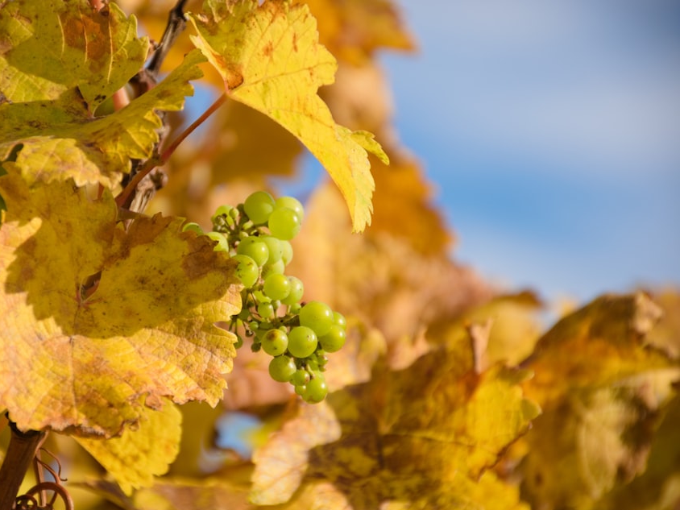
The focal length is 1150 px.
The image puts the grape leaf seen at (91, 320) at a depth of 43.7 cm.
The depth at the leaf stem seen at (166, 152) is 43.6 cm.
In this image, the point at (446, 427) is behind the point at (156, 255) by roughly 11.7 cm.
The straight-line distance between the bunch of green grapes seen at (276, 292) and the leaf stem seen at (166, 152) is 6.9 cm.
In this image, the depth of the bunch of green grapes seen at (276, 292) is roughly 44.9 cm.
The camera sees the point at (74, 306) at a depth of 43.9 cm.
